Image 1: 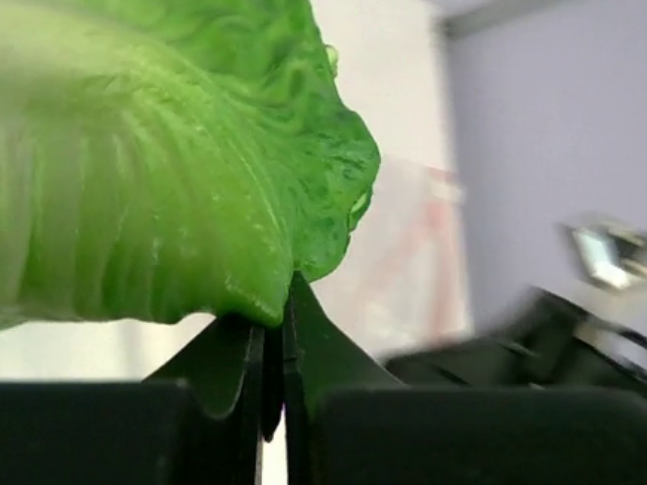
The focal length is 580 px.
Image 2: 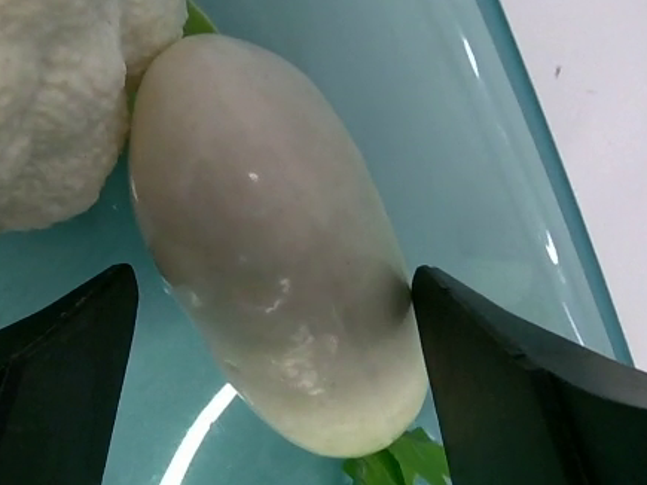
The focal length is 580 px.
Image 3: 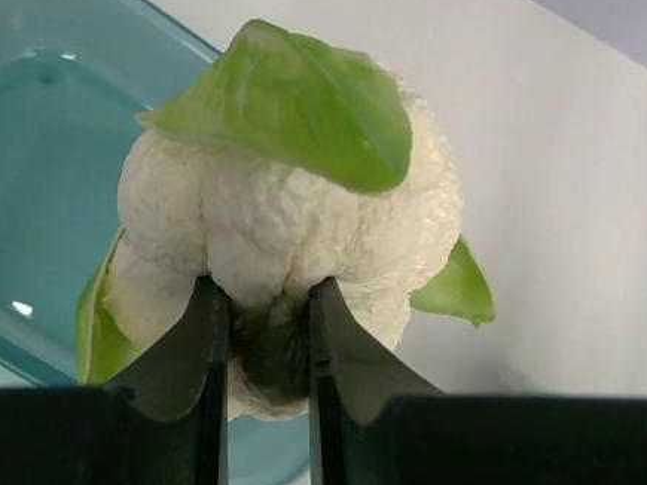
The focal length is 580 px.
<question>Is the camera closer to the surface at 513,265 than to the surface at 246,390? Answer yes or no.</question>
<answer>No.</answer>
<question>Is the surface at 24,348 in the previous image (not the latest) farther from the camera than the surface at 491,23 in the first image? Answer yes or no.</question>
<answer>No.</answer>
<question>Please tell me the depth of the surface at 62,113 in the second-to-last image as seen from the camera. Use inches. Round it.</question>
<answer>3</answer>
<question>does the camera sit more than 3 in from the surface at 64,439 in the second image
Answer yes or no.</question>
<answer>Yes.</answer>
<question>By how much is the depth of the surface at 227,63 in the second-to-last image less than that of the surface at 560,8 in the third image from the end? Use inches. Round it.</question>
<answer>32</answer>
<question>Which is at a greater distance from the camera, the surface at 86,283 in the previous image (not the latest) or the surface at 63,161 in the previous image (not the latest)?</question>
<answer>surface at 86,283 in the previous image (not the latest)</answer>
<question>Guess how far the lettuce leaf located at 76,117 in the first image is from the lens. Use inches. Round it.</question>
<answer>4</answer>
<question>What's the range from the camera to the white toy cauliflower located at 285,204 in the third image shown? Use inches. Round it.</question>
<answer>5</answer>
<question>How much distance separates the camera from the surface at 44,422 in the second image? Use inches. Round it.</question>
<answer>4</answer>
